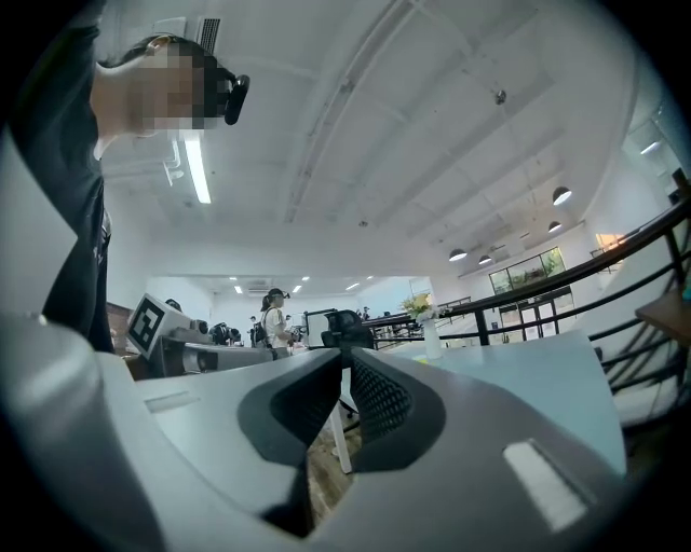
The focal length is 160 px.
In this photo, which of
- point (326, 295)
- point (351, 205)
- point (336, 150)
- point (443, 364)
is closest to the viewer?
point (443, 364)

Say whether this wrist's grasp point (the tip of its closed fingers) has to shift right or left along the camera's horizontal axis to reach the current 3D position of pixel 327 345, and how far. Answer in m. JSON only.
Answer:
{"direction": "left", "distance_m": 0.160}

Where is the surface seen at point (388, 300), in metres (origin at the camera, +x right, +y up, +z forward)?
(1.487, -1.041, 5.738)

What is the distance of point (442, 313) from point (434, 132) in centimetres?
307.0

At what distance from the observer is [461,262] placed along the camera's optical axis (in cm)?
565.8

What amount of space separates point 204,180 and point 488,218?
6.861 metres

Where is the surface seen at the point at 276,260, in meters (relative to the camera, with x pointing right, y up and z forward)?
(-1.491, 0.237, 3.318)

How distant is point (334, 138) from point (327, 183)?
3.046 ft

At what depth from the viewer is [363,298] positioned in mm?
5467

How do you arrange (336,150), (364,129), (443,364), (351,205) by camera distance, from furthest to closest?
1. (351,205)
2. (336,150)
3. (364,129)
4. (443,364)

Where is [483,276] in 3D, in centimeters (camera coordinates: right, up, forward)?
(549.0, -20.6, 546.8)

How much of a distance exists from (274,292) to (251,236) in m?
2.065

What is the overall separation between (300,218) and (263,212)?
0.850 metres

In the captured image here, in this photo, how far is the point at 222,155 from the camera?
176.5 centimetres

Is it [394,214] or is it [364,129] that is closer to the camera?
[364,129]

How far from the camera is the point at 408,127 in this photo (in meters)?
2.040

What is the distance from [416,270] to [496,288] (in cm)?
362.9

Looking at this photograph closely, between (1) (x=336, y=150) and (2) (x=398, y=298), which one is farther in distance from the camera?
(2) (x=398, y=298)

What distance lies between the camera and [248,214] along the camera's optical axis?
3126 mm

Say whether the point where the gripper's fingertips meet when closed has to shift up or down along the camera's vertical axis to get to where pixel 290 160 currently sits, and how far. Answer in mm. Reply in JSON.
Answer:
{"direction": "up", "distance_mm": 1811}

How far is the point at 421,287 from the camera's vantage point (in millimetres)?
5594

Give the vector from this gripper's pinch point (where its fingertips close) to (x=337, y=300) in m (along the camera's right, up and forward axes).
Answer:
(-0.314, -0.921, 5.334)

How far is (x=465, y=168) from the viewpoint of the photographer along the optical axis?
9.292 feet

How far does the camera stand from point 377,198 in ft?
11.951

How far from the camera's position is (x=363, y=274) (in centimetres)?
423.0

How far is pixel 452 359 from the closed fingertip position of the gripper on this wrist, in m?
0.972

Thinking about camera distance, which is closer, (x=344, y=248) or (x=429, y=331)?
(x=429, y=331)
